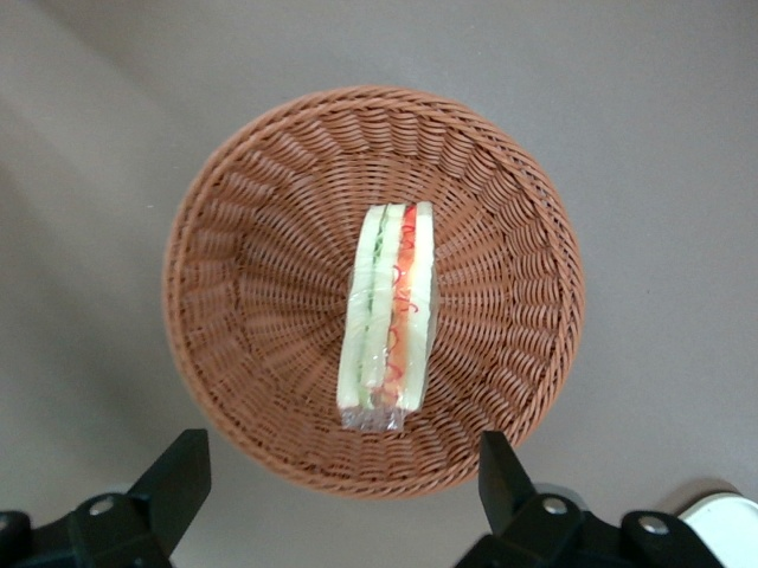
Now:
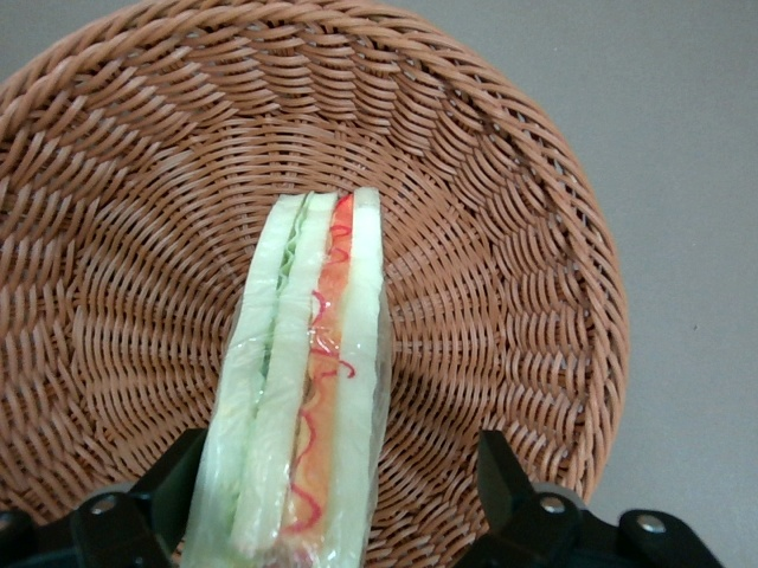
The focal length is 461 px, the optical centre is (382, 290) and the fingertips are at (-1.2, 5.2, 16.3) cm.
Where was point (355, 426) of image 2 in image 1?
[418, 335]
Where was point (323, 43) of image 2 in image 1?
[400, 117]
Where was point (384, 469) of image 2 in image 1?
[431, 379]
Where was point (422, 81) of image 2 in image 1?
[459, 138]
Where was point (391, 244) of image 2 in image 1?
[438, 235]
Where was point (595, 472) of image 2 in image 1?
[562, 377]
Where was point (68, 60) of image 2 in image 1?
[256, 134]
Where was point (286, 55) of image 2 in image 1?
[376, 122]
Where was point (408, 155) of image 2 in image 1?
[450, 177]
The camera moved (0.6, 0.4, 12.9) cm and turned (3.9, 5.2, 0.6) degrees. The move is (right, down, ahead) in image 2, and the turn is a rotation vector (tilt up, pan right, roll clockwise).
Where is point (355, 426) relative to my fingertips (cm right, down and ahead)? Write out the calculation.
Match in image 1: (418, 335)
Lens distortion: small
Without the rotation = (418, 335) rotated by (-3.9, -5.2, -0.6) degrees = (377, 367)
Shift in y = 367 - 426 = -59 px
Pixels from centre = 367 - 290 = 77 px
Depth = (focal length * move down - pixels from centre * move ahead) / shift = (461 * 0.4 - 77 * 12.9) / (-59) = (184.4 - 993.3) / (-59) = -808.9 / (-59) = 13.7 cm
Right of the camera = (x - centre x) * depth / focal length = (355 - 382) * 13.7 / 461 = -0.8 cm
Down from the camera = (y - centre y) * depth / focal length = (426 - 290) * 13.7 / 461 = 4.0 cm
Offset = (right, down, depth) - fingertips = (-0.8, 4.0, 13.7) - (-1.2, 5.2, 16.3) = (0.4, -1.2, -2.6) cm
Between the fingers? maybe
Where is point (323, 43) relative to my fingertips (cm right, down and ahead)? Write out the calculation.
Match in image 1: (400, 117)
Lens distortion: small
Without the rotation = (400, 117) rotated by (-3.9, -5.2, -0.6) degrees = (357, 152)
Shift in y = 152 - 43 = 109 px
Pixels from centre = 152 - 290 = -138 px
Depth = (focal length * move down - pixels from centre * move ahead) / shift = (461 * 0.4 - (-138) * 12.9) / 109 = (184.4 - (-1780.2)) / 109 = 1964.6 / 109 = 18.0 cm
Right of the camera = (x - centre x) * depth / focal length = (323 - 382) * 18.0 / 461 = -2.3 cm
Down from the camera = (y - centre y) * depth / focal length = (43 - 290) * 18.0 / 461 = -9.6 cm
Offset = (right, down, depth) - fingertips = (-2.3, -9.6, 18.0) - (-1.2, 5.2, 16.3) = (-1.1, -14.8, 1.7) cm
Between the fingers? no
